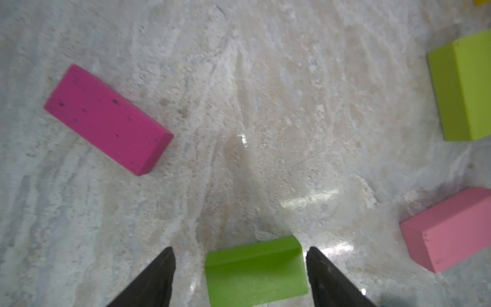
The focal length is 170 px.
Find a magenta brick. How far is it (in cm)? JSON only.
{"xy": [86, 105], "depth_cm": 9.3}
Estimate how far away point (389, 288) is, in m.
0.13
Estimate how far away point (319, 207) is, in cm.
11.9
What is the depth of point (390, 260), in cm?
12.5
